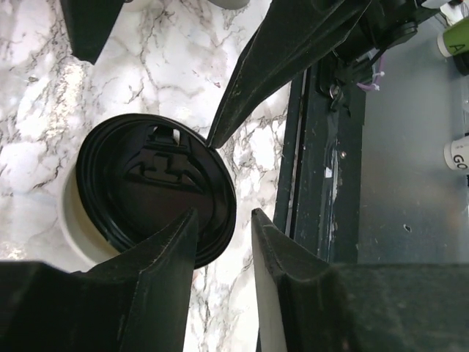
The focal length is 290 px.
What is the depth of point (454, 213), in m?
0.60
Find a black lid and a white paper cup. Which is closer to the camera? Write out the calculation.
Black lid: at (147, 169), depth ≈ 15.7 cm
White paper cup: at (456, 150), depth ≈ 60.4 cm
Compare the depths: 15.7 < 60.4
Closer to the camera: black lid
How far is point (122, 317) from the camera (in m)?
0.06
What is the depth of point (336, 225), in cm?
41.0
